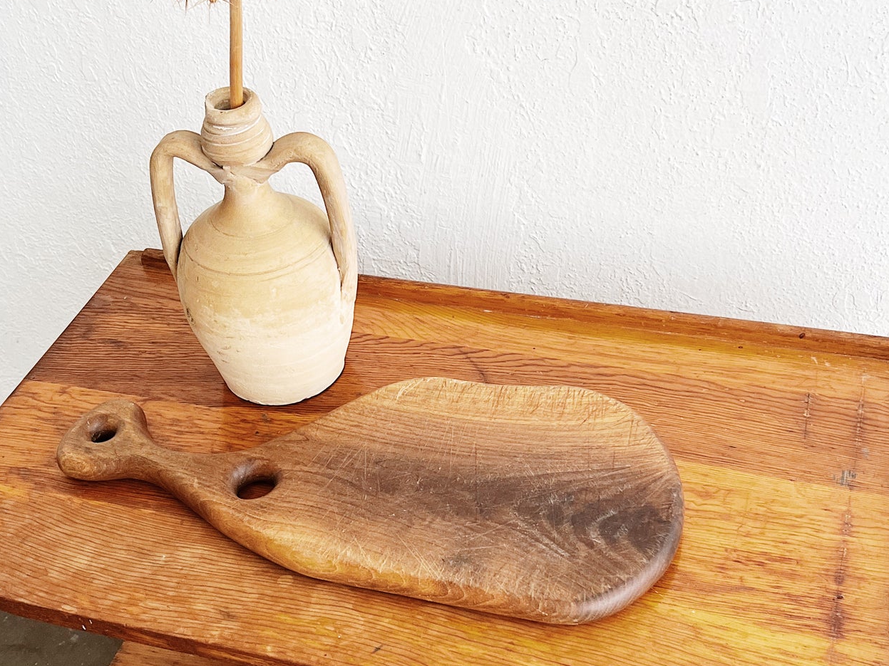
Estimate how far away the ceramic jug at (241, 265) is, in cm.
92.6
